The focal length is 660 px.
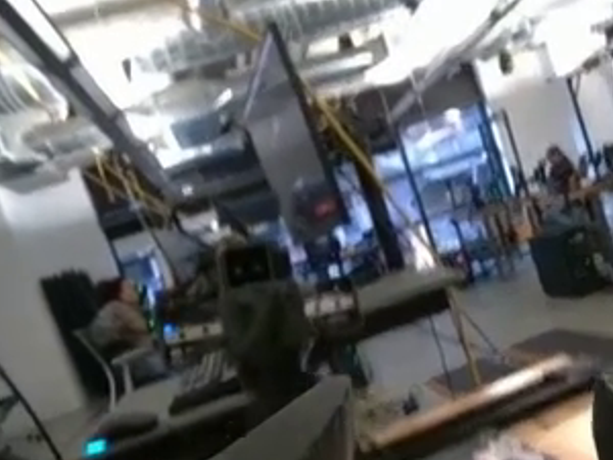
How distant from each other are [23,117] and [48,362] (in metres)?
1.767

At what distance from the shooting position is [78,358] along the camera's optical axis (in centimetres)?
523.6

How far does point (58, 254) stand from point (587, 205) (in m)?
3.890

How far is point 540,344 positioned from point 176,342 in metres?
3.438

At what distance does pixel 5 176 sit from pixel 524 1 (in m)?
3.873

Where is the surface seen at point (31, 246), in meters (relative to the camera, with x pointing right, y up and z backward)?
(-1.970, -0.136, -5.264)

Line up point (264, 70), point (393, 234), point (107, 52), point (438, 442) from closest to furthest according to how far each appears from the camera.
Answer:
point (438, 442), point (264, 70), point (393, 234), point (107, 52)

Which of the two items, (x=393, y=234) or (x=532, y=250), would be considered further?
(x=532, y=250)

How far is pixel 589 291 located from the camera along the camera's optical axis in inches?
171.92

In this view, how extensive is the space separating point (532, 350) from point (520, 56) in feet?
8.068

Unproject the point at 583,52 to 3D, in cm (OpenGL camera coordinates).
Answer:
(209.5, 135.5, -487.9)

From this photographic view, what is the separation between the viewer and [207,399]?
1177mm

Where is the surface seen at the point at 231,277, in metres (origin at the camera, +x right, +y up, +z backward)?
(-0.067, -0.045, -0.641)

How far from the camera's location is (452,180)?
16.845 ft

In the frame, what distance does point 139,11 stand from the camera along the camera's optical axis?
4179 mm

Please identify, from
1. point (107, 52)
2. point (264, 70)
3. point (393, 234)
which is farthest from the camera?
point (107, 52)

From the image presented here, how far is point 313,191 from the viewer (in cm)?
121.1

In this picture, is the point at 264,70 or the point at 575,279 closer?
the point at 264,70

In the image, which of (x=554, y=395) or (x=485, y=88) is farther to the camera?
(x=485, y=88)

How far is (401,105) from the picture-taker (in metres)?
5.246

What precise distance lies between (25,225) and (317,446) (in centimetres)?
557.8

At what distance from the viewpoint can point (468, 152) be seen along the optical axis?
511.1 centimetres

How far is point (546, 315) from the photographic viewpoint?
4256mm
